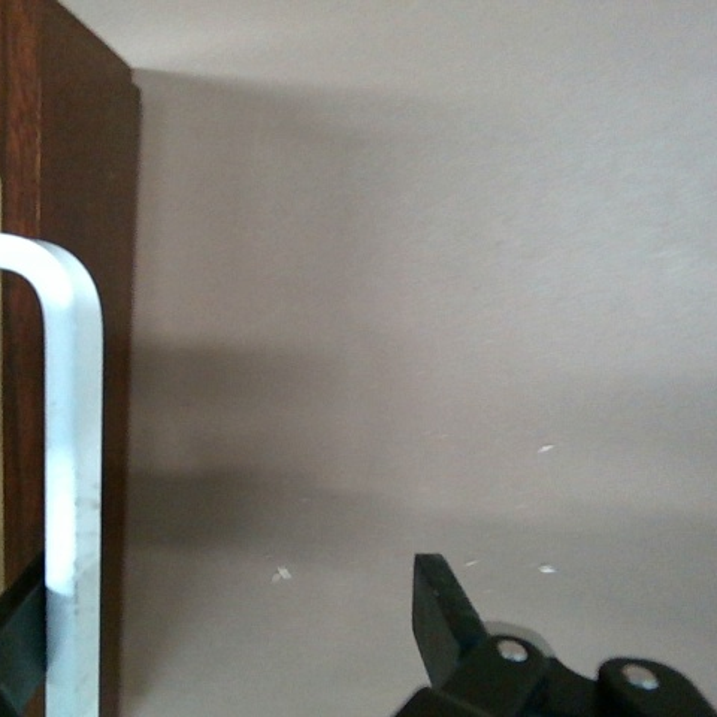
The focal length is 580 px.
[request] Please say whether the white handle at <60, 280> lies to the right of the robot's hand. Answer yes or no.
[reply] No
